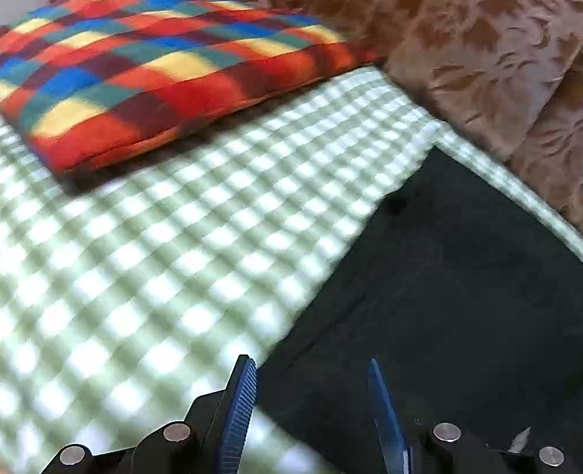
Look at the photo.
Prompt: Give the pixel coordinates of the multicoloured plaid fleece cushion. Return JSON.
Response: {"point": [151, 70]}

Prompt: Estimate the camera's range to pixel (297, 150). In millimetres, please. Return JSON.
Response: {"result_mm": 334}

